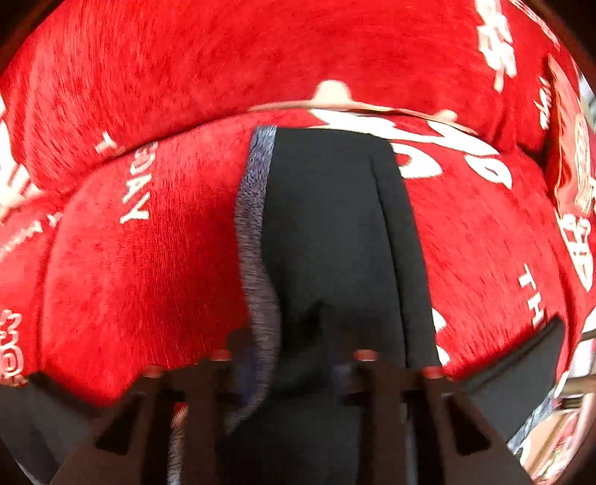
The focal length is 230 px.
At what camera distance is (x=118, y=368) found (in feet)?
0.375

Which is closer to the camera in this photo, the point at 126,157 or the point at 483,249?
the point at 483,249

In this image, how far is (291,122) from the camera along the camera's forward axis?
21.2 cm

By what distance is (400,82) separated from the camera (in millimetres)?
185

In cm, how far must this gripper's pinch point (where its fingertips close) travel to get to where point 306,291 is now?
1.8

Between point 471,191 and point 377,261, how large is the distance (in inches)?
7.20

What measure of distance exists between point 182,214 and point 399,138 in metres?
0.249

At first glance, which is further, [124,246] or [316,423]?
[124,246]

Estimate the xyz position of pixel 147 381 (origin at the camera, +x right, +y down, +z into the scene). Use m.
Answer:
(-0.057, 0.050, 0.067)

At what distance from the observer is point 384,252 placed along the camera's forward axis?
5.90 inches

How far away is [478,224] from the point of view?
0.592 ft

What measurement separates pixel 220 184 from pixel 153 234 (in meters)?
0.070

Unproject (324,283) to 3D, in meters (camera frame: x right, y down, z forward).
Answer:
(0.020, 0.018, 0.140)

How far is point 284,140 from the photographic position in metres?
0.191

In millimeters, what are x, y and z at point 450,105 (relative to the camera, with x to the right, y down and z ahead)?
(222, -208, 213)

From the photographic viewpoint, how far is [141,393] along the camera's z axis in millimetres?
60

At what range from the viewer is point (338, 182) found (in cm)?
17.2

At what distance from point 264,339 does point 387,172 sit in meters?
0.166

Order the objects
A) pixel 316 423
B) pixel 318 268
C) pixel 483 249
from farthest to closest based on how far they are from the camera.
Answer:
pixel 483 249, pixel 318 268, pixel 316 423

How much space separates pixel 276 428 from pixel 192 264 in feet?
0.393

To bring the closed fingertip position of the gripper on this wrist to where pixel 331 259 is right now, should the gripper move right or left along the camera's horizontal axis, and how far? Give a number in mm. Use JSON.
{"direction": "right", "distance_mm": 24}

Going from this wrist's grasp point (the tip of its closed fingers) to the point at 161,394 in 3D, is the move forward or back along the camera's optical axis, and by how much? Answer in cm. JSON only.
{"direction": "back", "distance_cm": 6.5}

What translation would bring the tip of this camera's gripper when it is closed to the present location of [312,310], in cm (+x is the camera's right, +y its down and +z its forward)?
(1.1, -0.3, 0.5)

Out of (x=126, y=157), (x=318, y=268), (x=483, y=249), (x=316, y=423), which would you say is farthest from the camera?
(x=126, y=157)

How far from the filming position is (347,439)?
0.098 metres

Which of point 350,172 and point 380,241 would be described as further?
point 350,172

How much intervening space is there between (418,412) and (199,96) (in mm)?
273
